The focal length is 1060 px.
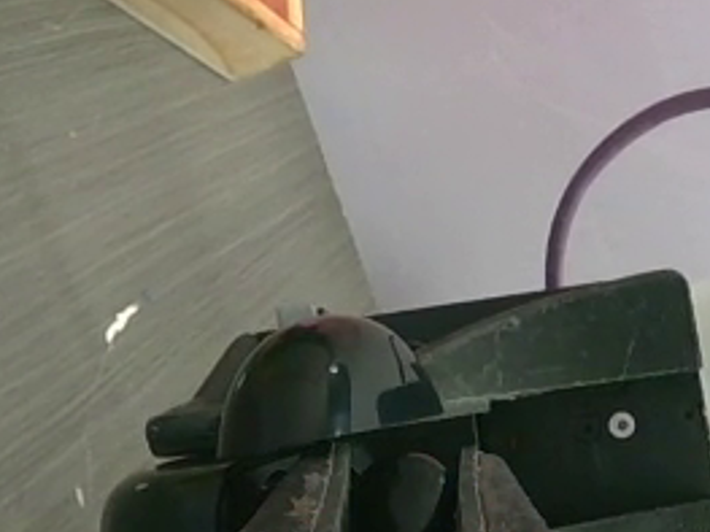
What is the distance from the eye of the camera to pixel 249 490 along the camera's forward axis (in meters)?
0.144

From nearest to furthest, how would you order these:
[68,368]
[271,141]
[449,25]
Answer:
[68,368] → [271,141] → [449,25]

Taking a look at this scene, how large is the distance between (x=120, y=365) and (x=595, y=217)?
1.262 ft

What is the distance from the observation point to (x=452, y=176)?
77.8 centimetres

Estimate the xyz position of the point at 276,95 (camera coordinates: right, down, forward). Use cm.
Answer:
(-5.1, -11.1, 71.6)

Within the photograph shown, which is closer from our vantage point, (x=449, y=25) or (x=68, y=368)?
(x=68, y=368)

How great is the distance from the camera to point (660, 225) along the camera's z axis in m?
0.740

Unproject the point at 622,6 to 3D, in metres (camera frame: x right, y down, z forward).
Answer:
(0.176, -0.170, 0.703)

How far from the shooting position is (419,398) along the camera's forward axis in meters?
0.168

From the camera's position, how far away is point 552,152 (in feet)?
2.456

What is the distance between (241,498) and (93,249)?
0.385 metres

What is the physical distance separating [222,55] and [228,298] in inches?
5.67

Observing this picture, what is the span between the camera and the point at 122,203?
53.9 centimetres

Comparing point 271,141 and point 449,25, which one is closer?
point 271,141

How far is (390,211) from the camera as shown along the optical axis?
801 millimetres

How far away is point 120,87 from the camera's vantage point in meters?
0.561

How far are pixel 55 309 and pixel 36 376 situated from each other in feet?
0.115

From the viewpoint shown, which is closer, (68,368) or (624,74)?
(68,368)

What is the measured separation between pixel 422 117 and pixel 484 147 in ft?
0.163

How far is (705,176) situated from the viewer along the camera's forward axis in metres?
0.719

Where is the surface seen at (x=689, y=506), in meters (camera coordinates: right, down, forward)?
(0.070, 0.050, 0.215)

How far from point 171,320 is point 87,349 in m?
0.070

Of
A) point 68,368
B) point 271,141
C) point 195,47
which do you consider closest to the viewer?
point 68,368
